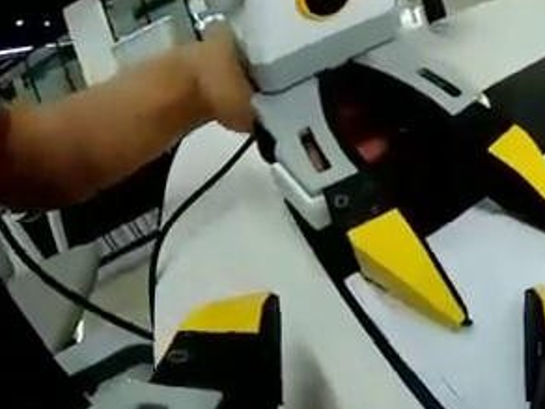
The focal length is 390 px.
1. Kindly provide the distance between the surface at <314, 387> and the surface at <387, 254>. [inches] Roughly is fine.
My estimate is 2 in.
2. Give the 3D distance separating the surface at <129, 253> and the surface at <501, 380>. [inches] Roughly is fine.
Roughly 84 in in a straight line.
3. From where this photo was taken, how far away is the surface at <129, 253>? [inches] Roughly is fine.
80 in from the camera.
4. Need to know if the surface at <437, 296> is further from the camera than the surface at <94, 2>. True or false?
False.
